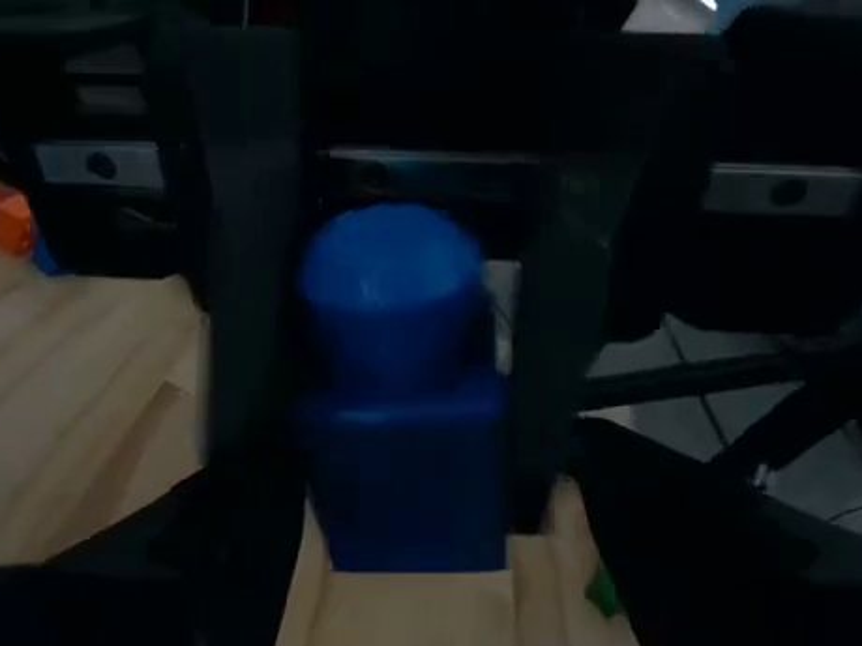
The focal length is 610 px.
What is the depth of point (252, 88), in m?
0.10
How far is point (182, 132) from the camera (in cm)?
10.6
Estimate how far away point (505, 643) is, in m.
0.39
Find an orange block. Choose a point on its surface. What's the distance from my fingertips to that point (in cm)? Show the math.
Where the fingertips would meet: at (450, 448), depth ~ 11.0 cm
Orange block: at (12, 214), depth ~ 40.8 cm
Forward = object depth - fingertip depth = 40.8 - 11.0 = 29.8 cm
Right of the fingertips ~ -26.9 cm
Down from the fingertips ~ -10.6 cm
Straight-line distance = sqrt(forward**2 + right**2 + down**2) = sqrt(29.8**2 + (-26.9)**2 + (-10.6)**2) = 41.5 cm
